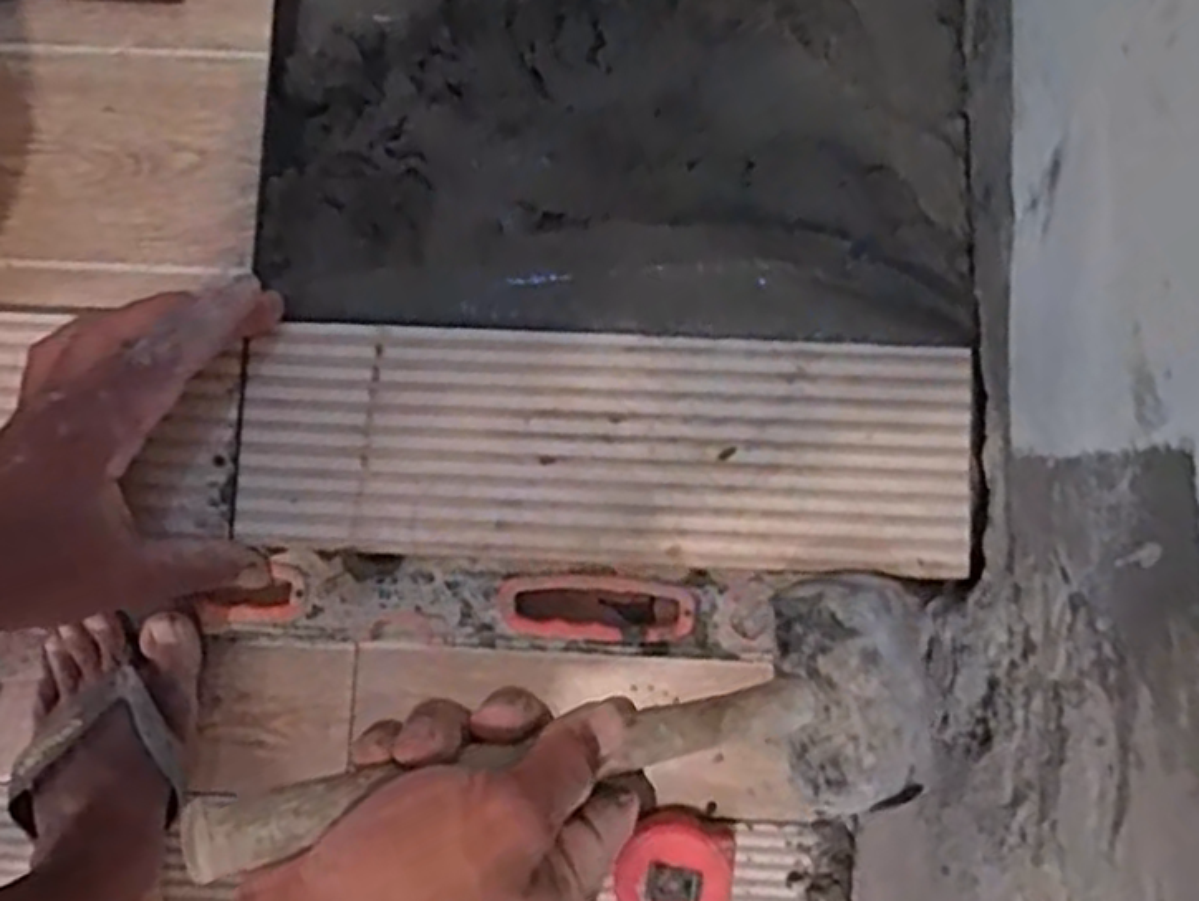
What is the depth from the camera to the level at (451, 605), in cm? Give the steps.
Edges: (197, 605), (773, 631)
Physical size across the line of sight ≈ 36.7 cm
Size in pixels = √((773 - 197)² + (631 - 605)²) = 577 px
Focal length ≈ 1050 px
Depth = focal length · physical size / size in pixels = 1050 · 36.7 / 577 = 66.8 cm
